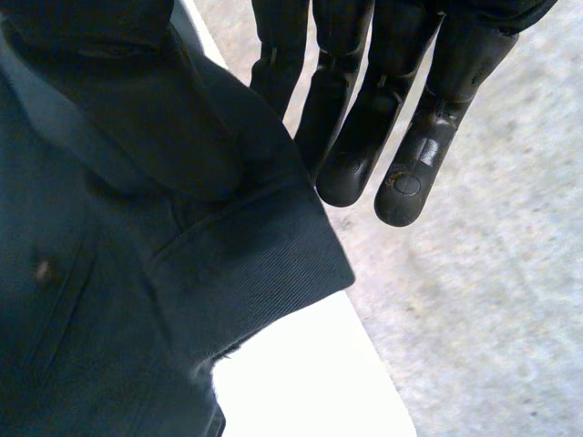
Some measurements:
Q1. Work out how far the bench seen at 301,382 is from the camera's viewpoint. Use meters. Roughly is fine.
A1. 0.49 m

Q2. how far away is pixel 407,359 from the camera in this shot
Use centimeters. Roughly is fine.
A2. 69 cm

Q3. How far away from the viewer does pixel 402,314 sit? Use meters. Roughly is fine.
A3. 0.69 m

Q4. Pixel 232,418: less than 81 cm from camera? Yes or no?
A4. yes

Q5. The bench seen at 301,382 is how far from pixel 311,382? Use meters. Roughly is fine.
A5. 0.02 m

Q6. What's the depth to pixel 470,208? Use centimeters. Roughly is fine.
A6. 61 cm

